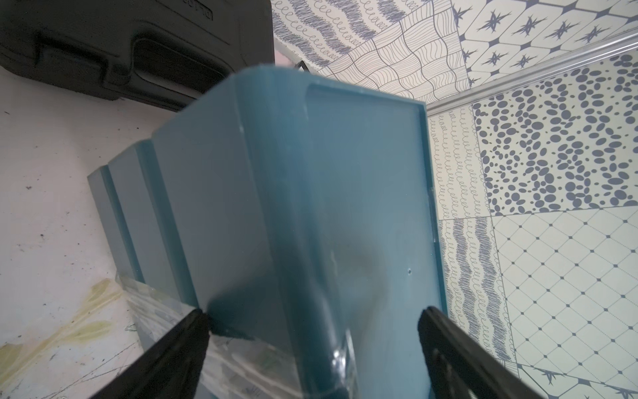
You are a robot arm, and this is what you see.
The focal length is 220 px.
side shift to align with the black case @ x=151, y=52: left by 15 cm
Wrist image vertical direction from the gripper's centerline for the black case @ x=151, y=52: up
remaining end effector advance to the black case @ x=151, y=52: 18 cm
